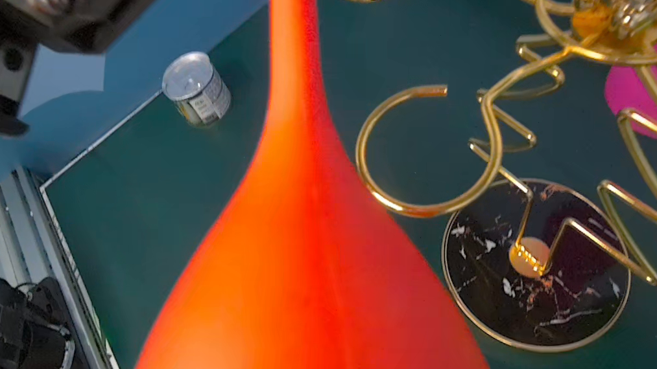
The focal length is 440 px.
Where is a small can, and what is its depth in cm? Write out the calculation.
Location: (193, 85)
Edge pixels: (176, 59), (214, 121)
Span in pixels = sqrt((214 - 176)**2 + (121 - 59)**2) = 73 px
Real span ~ 9.6 cm
Depth = focal length * real span / span in pixels = 440 * 9.6 / 73 = 57.9 cm
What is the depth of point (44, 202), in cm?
65.3
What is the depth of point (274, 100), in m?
0.080
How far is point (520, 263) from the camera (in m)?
0.401
